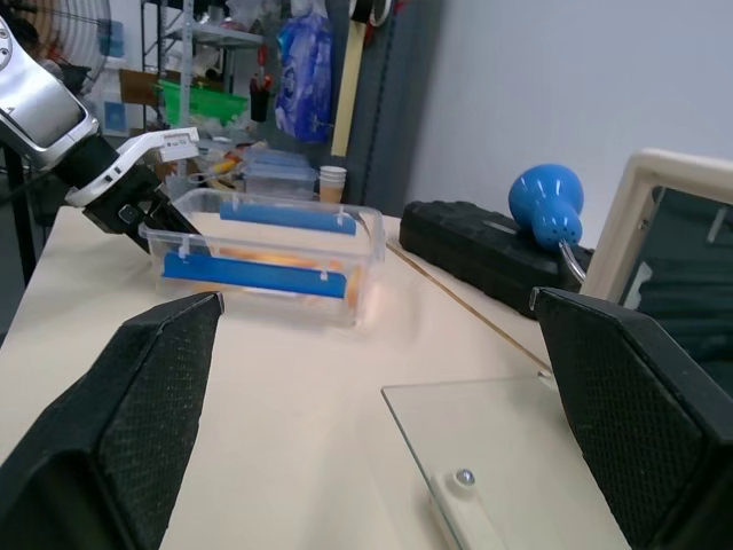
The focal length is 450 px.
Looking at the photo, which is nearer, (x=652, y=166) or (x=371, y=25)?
(x=652, y=166)

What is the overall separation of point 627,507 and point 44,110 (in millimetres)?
402

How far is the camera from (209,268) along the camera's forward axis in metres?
0.360

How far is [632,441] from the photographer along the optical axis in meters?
0.067

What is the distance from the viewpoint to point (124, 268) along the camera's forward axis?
424mm

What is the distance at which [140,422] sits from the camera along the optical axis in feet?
0.207

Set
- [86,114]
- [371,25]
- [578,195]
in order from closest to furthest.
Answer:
[86,114] → [578,195] → [371,25]

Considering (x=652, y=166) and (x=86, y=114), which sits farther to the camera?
(x=86, y=114)

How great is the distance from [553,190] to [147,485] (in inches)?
20.86

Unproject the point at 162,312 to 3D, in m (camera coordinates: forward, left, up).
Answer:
(0.079, 0.035, -0.007)

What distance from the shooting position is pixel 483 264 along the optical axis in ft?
1.626

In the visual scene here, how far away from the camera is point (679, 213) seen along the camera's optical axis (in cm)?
27.5

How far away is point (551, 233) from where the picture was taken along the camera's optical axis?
1.549ft

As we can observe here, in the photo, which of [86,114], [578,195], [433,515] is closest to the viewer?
[433,515]

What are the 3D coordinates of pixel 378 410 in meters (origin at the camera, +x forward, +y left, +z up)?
(0.293, -0.013, -0.090)

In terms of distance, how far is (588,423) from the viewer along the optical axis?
78 millimetres

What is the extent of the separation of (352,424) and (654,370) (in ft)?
0.768

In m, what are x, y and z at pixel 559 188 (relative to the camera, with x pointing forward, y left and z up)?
(0.514, -0.230, 0.096)

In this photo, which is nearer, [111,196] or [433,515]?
[433,515]

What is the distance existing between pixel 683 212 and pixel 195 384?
1.003ft

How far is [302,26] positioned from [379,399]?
111.5 cm

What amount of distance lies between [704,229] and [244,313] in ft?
1.147

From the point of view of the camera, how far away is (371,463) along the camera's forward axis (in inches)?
9.87
